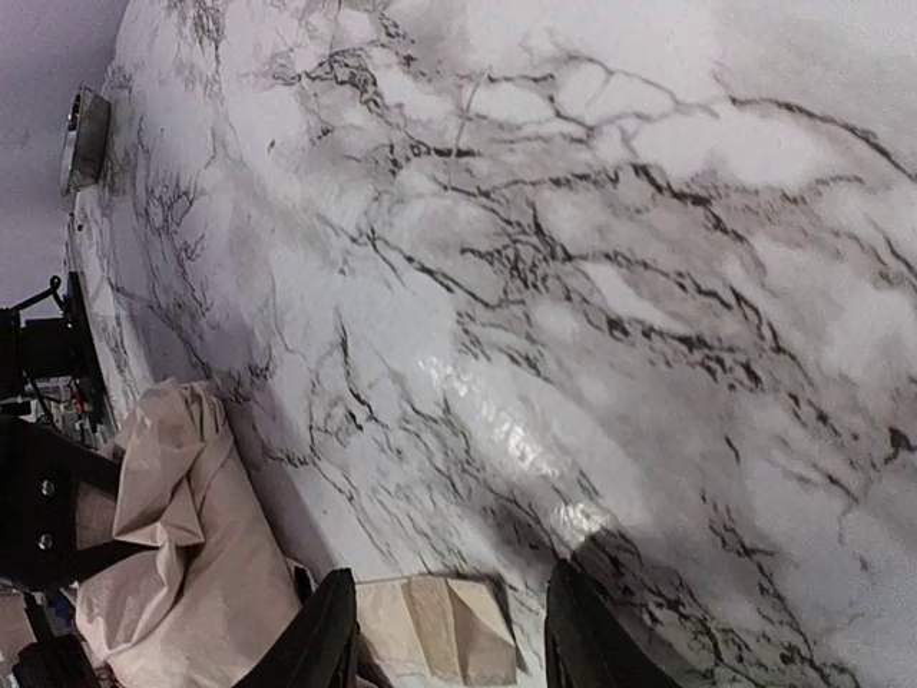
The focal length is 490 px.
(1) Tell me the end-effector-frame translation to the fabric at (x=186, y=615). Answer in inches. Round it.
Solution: Left 3in; down 2in; forward 1in
